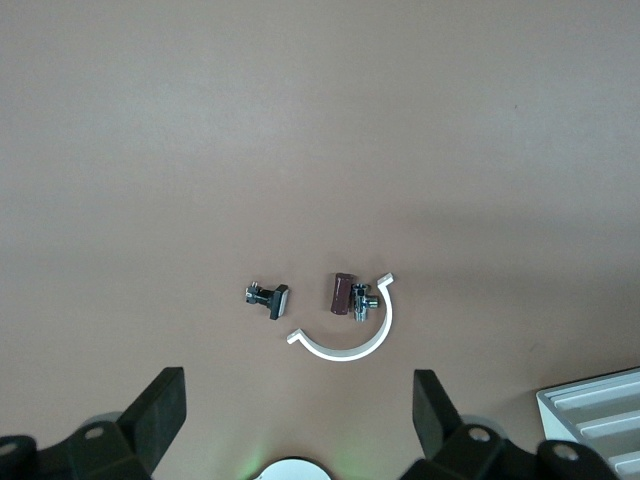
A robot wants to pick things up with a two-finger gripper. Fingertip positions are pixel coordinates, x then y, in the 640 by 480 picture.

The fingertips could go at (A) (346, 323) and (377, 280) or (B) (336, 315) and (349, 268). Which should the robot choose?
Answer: B

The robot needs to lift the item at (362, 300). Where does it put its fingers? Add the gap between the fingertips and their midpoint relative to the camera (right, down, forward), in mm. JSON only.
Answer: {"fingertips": [[329, 278], [374, 310]], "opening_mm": 90, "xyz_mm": [46, 81, 617]}

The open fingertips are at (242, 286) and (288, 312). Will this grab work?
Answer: Yes

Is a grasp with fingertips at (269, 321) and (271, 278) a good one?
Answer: Yes

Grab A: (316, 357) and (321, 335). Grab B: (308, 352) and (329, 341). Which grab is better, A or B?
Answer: B

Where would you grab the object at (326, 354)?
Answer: [[365, 325], [383, 352]]

